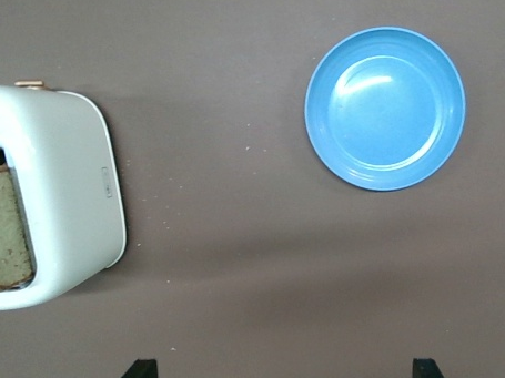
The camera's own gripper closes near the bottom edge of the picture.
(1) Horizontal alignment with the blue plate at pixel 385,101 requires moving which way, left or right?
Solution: right
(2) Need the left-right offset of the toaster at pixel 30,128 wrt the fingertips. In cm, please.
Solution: 25.9 to the left
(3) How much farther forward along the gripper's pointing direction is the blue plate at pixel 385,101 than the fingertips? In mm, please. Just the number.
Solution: 398
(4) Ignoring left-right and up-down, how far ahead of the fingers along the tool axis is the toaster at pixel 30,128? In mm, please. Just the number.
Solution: 250
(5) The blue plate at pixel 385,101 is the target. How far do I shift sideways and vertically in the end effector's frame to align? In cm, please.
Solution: 10.0 to the right, then 16.0 up
